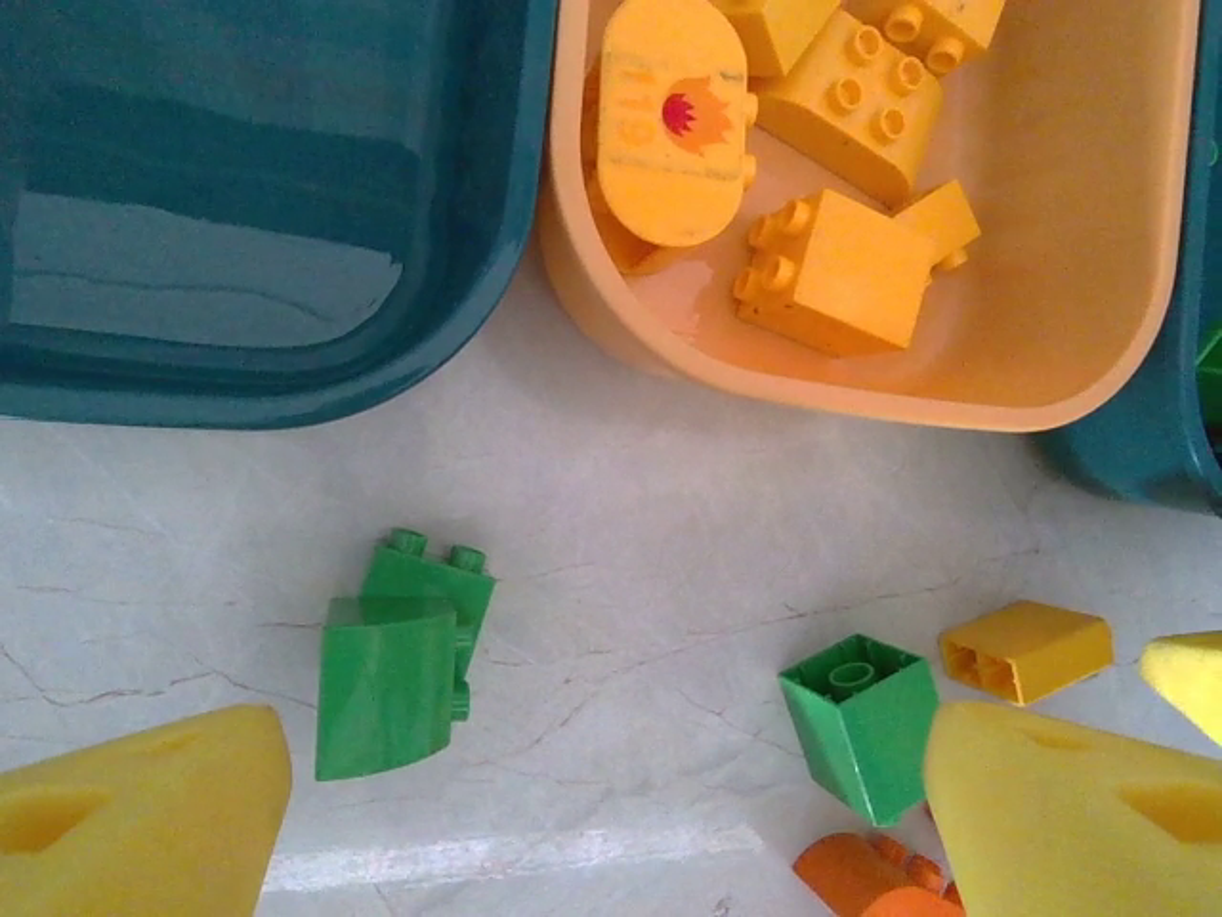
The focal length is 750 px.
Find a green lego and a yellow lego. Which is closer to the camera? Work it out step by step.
Green lego: at (860, 698), depth ≈ 20.5 cm
Yellow lego: at (1024, 650), depth ≈ 22.5 cm
Comparison: 20.5 < 22.5
Closer: green lego
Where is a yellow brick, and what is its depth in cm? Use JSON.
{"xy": [860, 104], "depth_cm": 20.7}
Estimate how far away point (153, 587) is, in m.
0.182
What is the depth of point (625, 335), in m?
0.158
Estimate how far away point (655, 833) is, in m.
0.221
